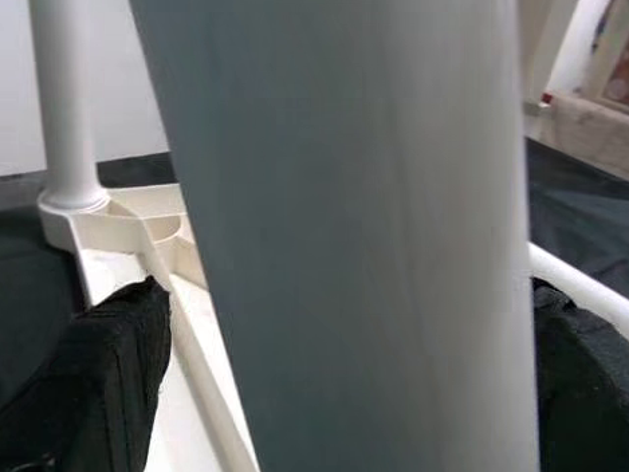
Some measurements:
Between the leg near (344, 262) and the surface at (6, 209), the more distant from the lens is the surface at (6, 209).
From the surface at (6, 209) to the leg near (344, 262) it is 0.477 metres.
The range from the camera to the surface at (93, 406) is 0.065 metres.
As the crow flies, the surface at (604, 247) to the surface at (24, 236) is 0.596 metres.
